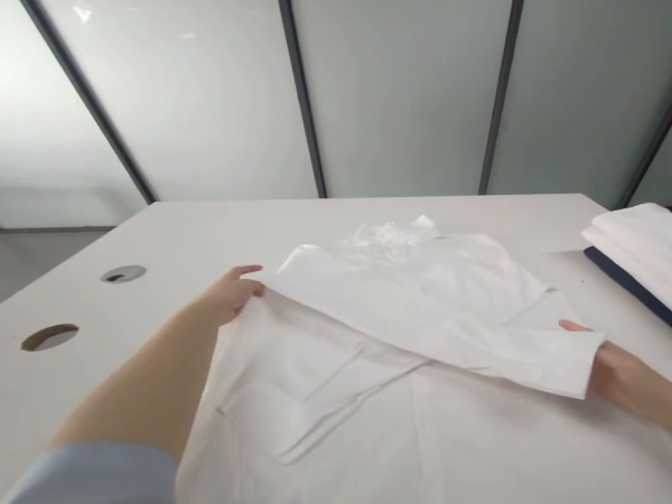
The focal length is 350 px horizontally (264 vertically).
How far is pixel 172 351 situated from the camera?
37.9 centimetres

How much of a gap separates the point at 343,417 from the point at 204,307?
0.23 m

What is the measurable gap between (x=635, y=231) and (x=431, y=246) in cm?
35.7

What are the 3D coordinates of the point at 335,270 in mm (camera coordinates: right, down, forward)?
(3, 45, 639)

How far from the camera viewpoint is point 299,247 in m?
0.72

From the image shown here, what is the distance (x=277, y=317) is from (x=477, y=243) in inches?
17.00

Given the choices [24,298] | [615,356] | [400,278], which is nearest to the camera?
[615,356]

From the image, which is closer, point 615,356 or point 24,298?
point 615,356

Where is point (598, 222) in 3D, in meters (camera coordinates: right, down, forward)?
(0.470, -0.071, 0.545)

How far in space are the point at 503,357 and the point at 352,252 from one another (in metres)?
0.40

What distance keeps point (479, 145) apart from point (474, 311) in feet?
5.91

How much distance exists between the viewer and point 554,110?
1665 mm

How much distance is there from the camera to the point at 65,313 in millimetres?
665

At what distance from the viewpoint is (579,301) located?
0.48 m

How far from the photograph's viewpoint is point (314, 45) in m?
1.63

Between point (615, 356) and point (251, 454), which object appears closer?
point (615, 356)

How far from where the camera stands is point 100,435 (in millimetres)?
291

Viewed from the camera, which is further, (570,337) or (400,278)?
(400,278)

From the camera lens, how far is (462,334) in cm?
42.6

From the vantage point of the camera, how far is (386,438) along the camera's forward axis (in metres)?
0.35

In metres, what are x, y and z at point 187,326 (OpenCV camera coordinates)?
(-0.153, 0.106, 0.416)

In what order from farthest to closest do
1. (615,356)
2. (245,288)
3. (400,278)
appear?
(400,278)
(245,288)
(615,356)

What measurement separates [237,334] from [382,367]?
0.684 feet
